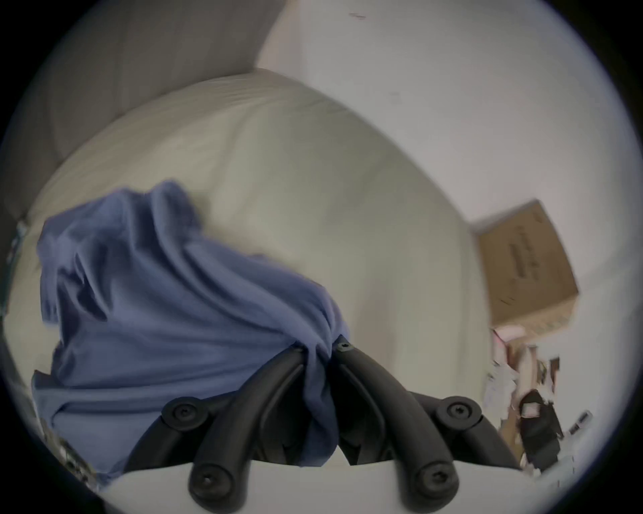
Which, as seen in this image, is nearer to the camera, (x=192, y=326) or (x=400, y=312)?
(x=192, y=326)

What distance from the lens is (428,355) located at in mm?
338

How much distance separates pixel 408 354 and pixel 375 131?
31.40 inches

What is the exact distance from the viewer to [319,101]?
0.545 m

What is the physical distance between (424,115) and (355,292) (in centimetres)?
78.6

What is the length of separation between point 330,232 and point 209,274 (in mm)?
205

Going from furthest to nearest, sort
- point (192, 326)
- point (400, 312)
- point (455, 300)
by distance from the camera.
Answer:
point (455, 300) > point (400, 312) > point (192, 326)

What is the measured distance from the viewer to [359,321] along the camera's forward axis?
0.278 m

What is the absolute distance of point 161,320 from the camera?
135mm

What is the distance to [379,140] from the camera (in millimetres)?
638

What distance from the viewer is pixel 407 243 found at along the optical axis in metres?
0.428

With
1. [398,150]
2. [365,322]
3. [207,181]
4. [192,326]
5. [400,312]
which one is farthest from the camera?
[398,150]

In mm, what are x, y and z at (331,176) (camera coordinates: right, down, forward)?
(19, -169, 373)

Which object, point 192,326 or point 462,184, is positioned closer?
point 192,326

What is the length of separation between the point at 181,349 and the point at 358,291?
25.5 cm

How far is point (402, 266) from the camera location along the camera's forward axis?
38.4cm

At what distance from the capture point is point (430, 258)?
1.537 feet

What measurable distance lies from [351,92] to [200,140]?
67.2 centimetres

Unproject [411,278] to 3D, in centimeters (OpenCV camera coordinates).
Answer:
(19.5, 4.6, 38.7)

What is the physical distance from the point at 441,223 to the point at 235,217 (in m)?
0.701

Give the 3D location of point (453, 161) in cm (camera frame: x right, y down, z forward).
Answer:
(60.8, -44.5, 67.1)

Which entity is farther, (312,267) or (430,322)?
(430,322)

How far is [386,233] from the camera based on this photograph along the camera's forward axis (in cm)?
39.6
